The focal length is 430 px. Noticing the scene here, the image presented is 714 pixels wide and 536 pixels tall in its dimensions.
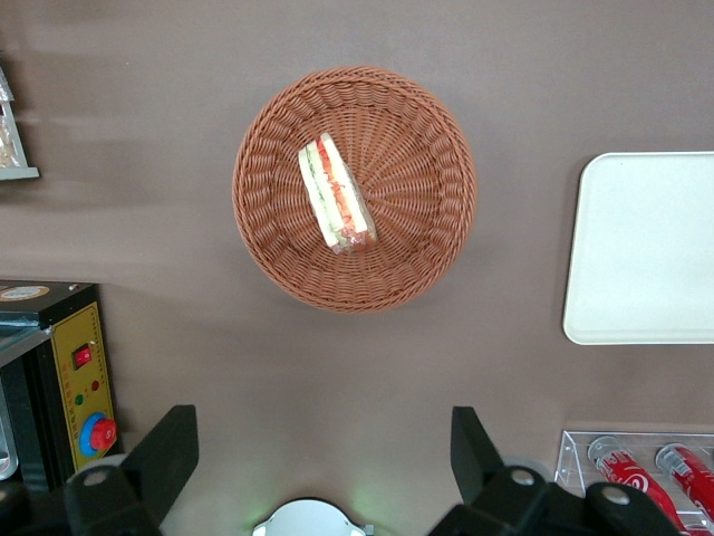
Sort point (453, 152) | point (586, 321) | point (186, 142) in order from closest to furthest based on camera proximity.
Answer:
point (453, 152), point (186, 142), point (586, 321)

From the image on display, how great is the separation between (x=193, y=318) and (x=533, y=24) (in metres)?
0.590

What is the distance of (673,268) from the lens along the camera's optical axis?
1.941 feet

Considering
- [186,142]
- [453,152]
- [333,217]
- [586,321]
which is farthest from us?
[586,321]

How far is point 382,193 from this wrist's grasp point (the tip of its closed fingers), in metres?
0.425

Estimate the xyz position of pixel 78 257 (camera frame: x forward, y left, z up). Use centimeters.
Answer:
(60.5, 39.6, 2.3)

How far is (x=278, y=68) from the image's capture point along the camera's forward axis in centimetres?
53.4

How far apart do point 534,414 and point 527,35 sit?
0.527 meters

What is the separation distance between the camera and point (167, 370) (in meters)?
0.652

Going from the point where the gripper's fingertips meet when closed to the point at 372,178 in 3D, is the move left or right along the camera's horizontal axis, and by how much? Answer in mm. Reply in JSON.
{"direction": "right", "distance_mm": 27}

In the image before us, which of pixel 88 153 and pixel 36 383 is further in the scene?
pixel 88 153

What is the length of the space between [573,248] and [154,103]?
583 mm

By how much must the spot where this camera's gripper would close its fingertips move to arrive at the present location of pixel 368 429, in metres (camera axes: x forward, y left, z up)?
(0.510, -0.026, -0.190)

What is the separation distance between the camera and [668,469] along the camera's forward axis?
64.5 cm

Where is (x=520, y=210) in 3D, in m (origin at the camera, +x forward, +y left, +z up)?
(0.575, -0.214, 0.084)

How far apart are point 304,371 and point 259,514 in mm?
282

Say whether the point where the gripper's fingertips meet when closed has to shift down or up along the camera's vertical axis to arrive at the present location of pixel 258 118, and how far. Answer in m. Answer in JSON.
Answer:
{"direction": "up", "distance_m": 0.231}

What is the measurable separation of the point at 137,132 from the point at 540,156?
1.713 ft

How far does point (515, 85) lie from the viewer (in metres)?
0.533

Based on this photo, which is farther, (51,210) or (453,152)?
(51,210)

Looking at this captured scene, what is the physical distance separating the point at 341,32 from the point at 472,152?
21.7 cm

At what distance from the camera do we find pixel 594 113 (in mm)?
540

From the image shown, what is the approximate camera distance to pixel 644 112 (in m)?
0.539

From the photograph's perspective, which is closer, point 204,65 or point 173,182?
point 204,65

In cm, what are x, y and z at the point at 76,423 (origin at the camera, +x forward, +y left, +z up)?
(56.6, 37.4, -19.8)

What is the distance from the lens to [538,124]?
1.788 feet

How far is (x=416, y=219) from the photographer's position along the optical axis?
1.861 feet
